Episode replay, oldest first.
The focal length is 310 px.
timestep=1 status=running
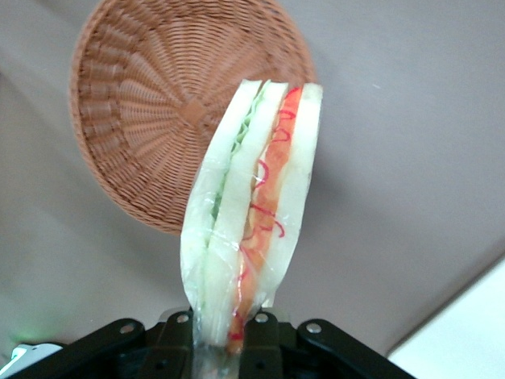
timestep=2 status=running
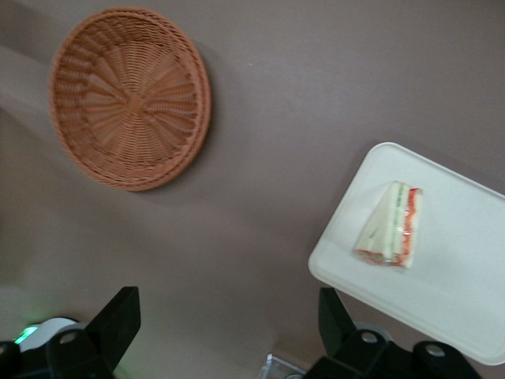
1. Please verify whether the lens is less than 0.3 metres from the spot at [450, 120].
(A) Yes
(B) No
(B) No
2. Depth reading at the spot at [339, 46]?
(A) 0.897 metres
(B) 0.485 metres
(B) 0.485 metres
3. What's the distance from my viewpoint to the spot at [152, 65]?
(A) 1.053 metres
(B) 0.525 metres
(B) 0.525 metres
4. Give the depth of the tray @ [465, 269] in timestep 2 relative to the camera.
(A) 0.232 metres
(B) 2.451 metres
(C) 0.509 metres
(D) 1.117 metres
(C) 0.509 metres
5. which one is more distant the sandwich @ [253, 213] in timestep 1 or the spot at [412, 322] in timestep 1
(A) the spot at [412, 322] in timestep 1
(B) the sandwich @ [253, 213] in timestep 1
(A) the spot at [412, 322] in timestep 1
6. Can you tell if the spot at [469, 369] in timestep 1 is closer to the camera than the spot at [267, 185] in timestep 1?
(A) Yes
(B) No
(B) No
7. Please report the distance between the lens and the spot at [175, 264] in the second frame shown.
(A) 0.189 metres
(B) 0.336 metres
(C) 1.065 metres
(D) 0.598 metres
(D) 0.598 metres
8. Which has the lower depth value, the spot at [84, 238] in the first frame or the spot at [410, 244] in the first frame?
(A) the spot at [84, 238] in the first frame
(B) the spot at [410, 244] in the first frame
(B) the spot at [410, 244] in the first frame
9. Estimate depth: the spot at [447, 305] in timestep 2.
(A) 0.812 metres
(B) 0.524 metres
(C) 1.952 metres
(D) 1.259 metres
(B) 0.524 metres
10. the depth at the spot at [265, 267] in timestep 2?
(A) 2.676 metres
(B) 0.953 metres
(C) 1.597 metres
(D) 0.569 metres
(D) 0.569 metres
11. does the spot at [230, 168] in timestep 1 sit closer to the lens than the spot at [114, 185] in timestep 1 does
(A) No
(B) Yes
(B) Yes
